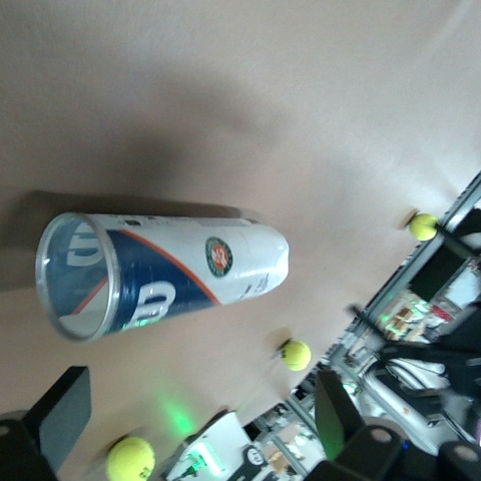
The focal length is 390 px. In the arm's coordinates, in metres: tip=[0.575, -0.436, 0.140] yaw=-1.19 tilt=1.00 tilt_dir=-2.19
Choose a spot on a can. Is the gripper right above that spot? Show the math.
Can: at (114, 273)
Where the gripper would land: (105, 272)
Gap right in the picture ≈ 0.003 m
Gap up in the picture ≈ 0.000 m
Picture right, in the arm's axes = (cos(yaw), sin(yaw)) = (cos(-1.19), sin(-1.19)) = (0.372, -0.928)
Picture up, in the arm's axes = (-sin(yaw), cos(yaw)) = (0.928, 0.372)
Move = gap right * picture right + gap up * picture up = 0.003 * (0.372, -0.928) + 0.000 * (0.928, 0.372) = (0.001, -0.003) m
New position = tip + move = (0.575, -0.436) + (0.001, -0.003) = (0.576, -0.439) m
Length of the move = sqrt(0.001^2 + (-0.003)^2) = 0.003 m
Lined up (within 0.02 m)? 0.003 < 0.02, so yes
